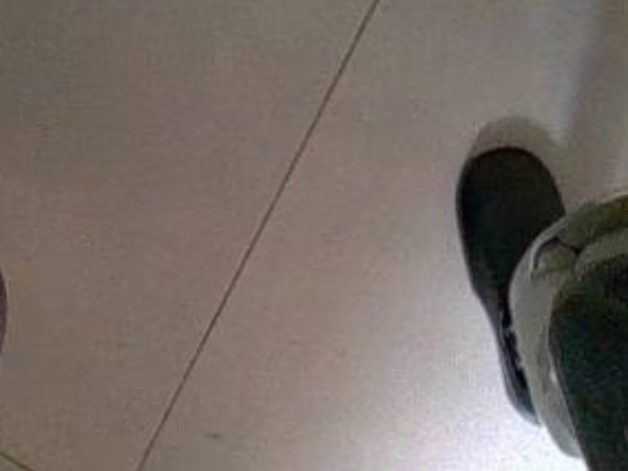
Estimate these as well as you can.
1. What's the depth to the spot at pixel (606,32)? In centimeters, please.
roughly 60.2 cm
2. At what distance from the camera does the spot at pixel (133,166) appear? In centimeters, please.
roughly 64.6 cm
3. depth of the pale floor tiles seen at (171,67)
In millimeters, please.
roughly 633 mm
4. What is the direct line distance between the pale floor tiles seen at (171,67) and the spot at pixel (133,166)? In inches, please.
roughly 3.0 in
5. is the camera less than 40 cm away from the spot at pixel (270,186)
no
